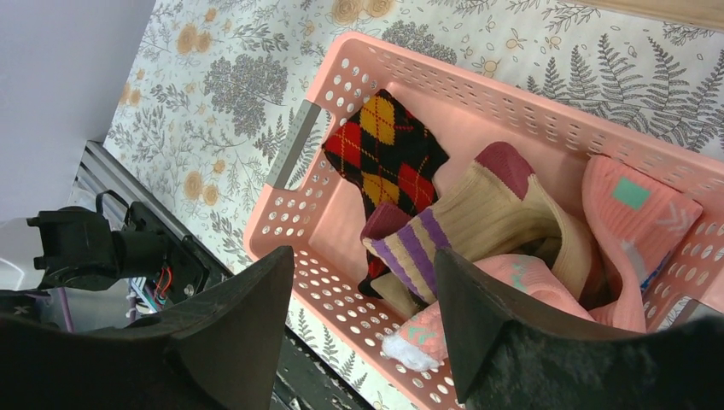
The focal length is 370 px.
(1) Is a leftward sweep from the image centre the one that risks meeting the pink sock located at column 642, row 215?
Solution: no
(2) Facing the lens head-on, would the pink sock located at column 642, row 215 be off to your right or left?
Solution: left
